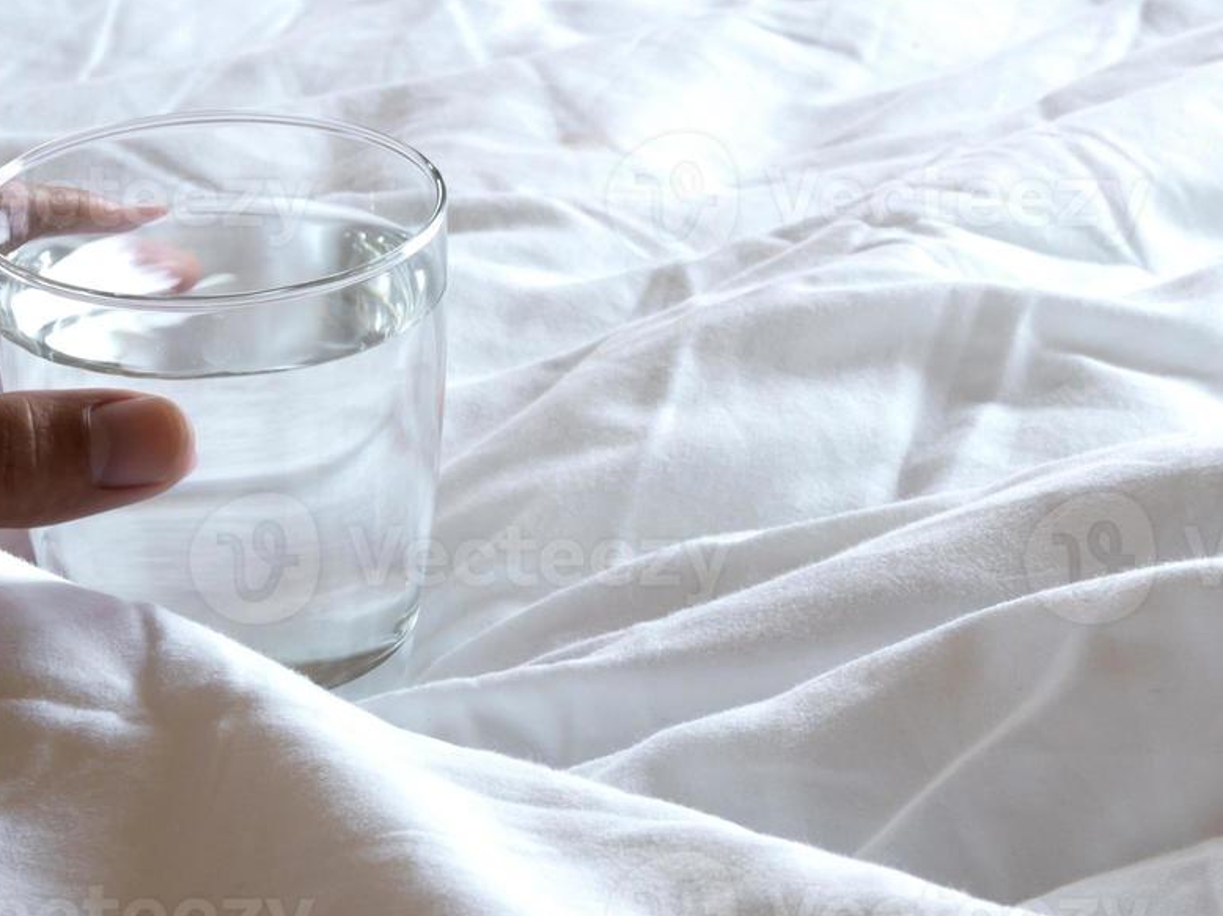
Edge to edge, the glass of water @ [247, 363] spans 0.083 m.
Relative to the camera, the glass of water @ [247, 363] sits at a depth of 0.527 m.
